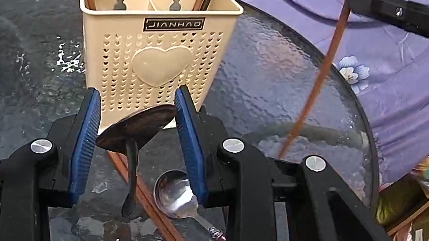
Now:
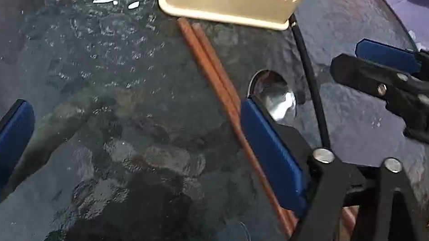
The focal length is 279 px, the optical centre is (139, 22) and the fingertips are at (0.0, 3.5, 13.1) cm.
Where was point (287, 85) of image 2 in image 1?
[188, 178]
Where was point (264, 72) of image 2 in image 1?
[166, 173]
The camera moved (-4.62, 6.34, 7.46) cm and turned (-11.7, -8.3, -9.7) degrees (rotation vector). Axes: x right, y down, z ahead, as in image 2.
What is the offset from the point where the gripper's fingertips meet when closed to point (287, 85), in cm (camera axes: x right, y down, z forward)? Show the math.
Match in image 1: (188, 178)
Lens distortion: too large to triangulate
Estimated depth: about 17.4 cm
Right of the camera: about 10.5 cm
Down from the camera: about 4.5 cm
Offset = (right, down, depth) - fingertips = (10.5, 4.5, 17.4) - (0.0, 3.5, 13.1) = (10.5, 1.0, 4.3) cm
Between the fingers? no
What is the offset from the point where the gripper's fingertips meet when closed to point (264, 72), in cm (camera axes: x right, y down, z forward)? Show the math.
Match in image 1: (166, 173)
Lens distortion: too large to triangulate
Estimated depth: about 17.7 cm
Right of the camera: about 8.7 cm
Down from the camera: about 3.5 cm
Offset = (right, down, depth) - fingertips = (8.7, 3.5, 17.7) - (0.0, 3.5, 13.1) = (8.7, 0.0, 4.6) cm
Between the fingers? no
